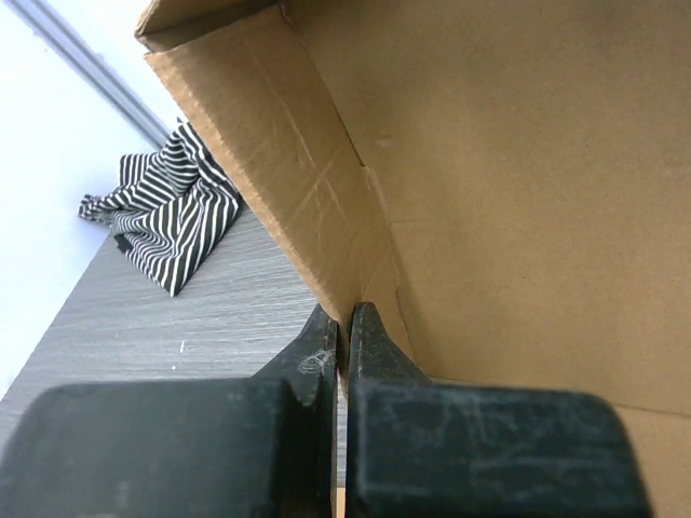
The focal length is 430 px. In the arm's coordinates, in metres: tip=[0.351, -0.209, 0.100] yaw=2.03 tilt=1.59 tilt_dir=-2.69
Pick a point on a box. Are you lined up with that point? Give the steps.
Box: pixel (469, 166)
Going straight down, the gripper lands at: (423, 405)
Error right in the picture: about 0.055 m
Error up in the picture: about 0.026 m
Picture right, in the arm's axes = (cos(yaw), sin(yaw)) = (cos(2.03), sin(2.03)) = (-0.443, 0.896)
Picture up, in the arm's axes = (-sin(yaw), cos(yaw)) = (-0.896, -0.443)
Move = error right * picture right + error up * picture up = 0.055 * (-0.443, 0.896) + 0.026 * (-0.896, -0.443) = (-0.048, 0.038) m
New position = tip + move = (0.351, -0.209) + (-0.048, 0.038) = (0.303, -0.171) m
Distance to move = sqrt((-0.048)^2 + 0.038^2) = 0.061 m
Lined up (within 0.02 m)? 0.061 >= 0.02, so no
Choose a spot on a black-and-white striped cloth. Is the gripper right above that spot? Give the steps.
Black-and-white striped cloth: pixel (174, 205)
Going straight down, the gripper lands at: (423, 405)
Error right in the picture: about -0.224 m
Error up in the picture: about 0.231 m
Picture right, in the arm's axes = (cos(yaw), sin(yaw)) = (cos(2.03), sin(2.03)) = (-0.443, 0.896)
Picture up, in the arm's axes = (-sin(yaw), cos(yaw)) = (-0.896, -0.443)
Move = error right * picture right + error up * picture up = -0.224 * (-0.443, 0.896) + 0.231 * (-0.896, -0.443) = (-0.108, -0.303) m
New position = tip + move = (0.351, -0.209) + (-0.108, -0.303) = (0.243, -0.512) m
Distance to move = sqrt((-0.108)^2 + (-0.303)^2) = 0.322 m
Lined up (within 0.02 m)? 0.322 >= 0.02, so no
